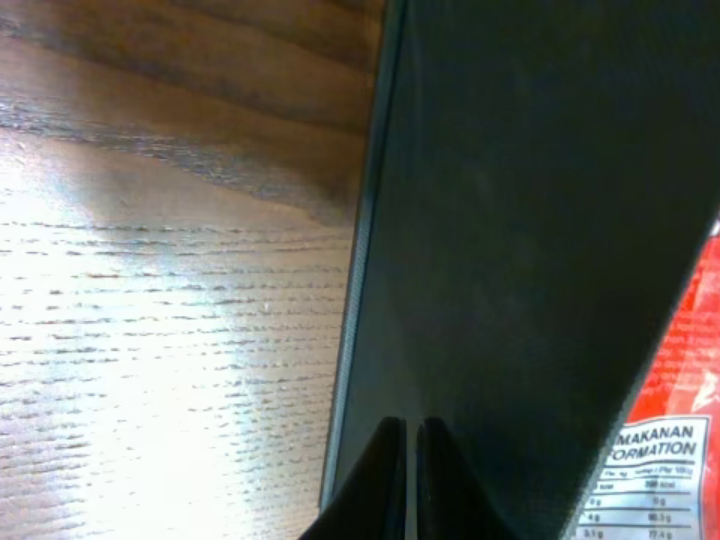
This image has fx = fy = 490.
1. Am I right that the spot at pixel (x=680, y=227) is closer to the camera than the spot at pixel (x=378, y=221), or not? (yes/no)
Yes.
